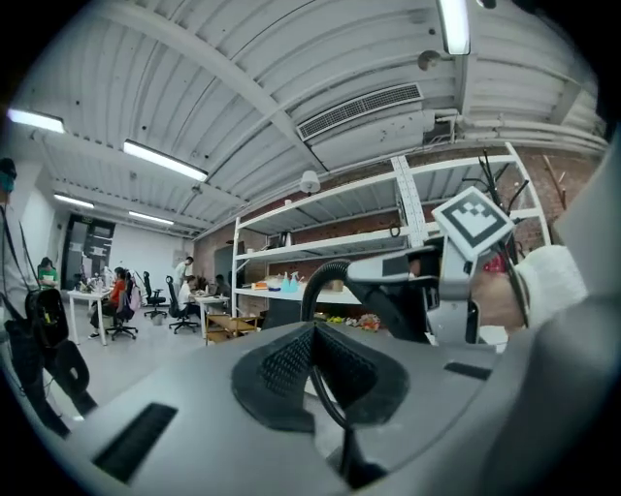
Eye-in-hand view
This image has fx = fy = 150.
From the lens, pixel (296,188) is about 2.27 meters away.
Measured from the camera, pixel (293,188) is 2.27 meters away.
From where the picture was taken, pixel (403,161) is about 0.90 meters away.
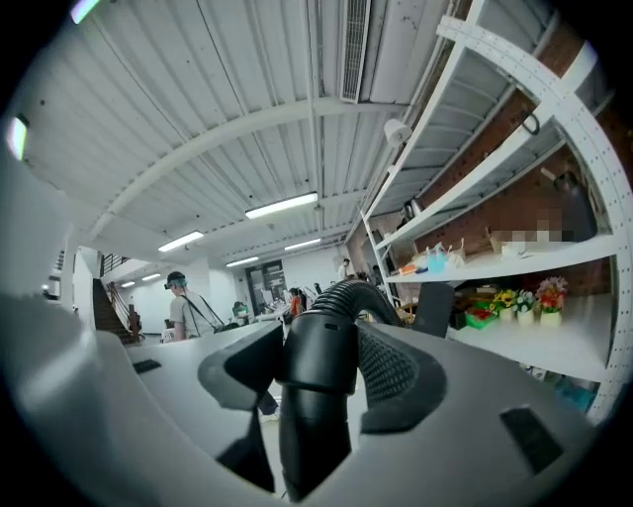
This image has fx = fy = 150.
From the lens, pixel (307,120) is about 1.42 meters away.
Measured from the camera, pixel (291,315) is 3.31 meters away.
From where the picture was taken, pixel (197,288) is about 4.20 meters away.
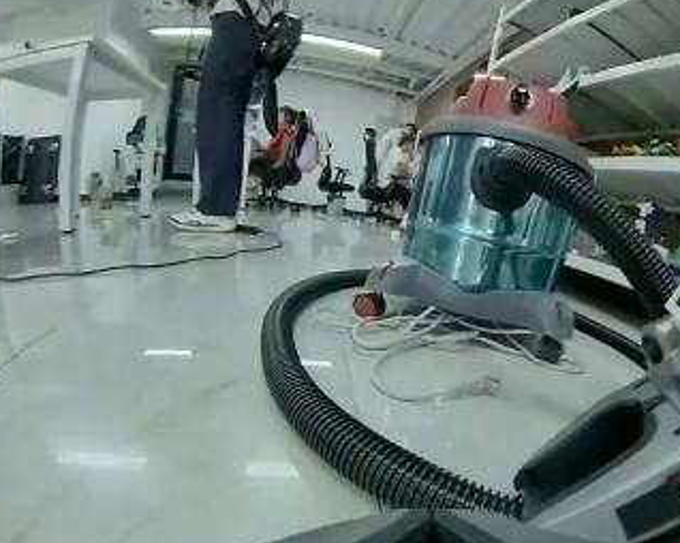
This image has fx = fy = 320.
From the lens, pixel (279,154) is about 3.82 meters away.
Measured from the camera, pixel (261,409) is 0.29 meters away.
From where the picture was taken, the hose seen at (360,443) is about 0.20 meters away.
